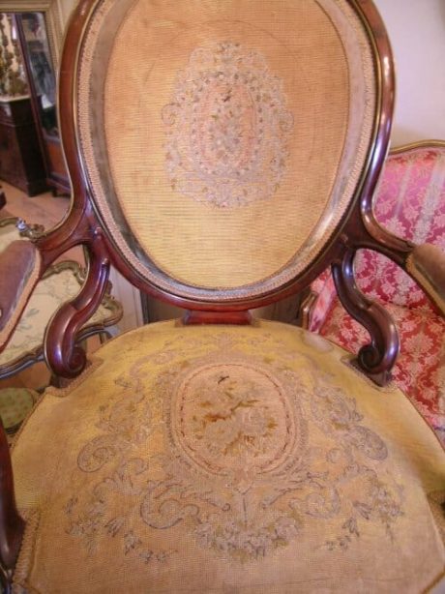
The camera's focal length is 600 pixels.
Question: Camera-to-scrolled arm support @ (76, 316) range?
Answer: It's about 81.3 cm away.

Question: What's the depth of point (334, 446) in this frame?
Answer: I'd say 70.1 cm.

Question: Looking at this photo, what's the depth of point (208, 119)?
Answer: Roughly 81.2 cm from the viewpoint.

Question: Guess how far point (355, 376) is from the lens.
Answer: 81.0 cm from the camera.

